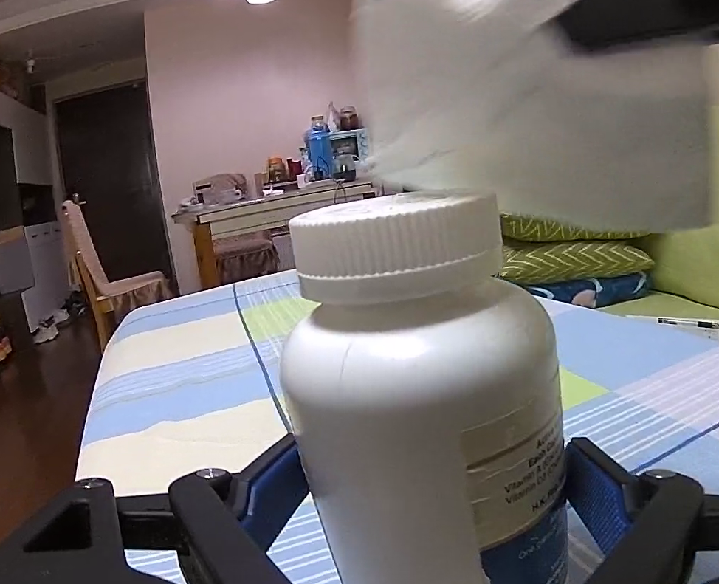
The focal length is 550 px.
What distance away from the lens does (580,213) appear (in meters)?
0.133

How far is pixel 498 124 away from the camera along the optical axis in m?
0.126

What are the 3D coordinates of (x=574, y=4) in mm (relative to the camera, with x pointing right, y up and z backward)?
(42, 60, -97)

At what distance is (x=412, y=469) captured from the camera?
103mm

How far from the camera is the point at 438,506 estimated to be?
0.343ft

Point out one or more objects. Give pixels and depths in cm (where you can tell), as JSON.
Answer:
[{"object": "bottle", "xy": [421, 399], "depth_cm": 10.1}, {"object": "striped worktop", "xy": [698, 399]}]

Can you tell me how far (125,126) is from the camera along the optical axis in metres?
4.543

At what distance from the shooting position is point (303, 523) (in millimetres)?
242

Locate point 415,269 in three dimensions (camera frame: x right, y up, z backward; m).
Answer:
(0.010, 0.004, -0.104)

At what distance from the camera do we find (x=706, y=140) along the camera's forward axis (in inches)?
4.42

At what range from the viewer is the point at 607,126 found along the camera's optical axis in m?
0.116
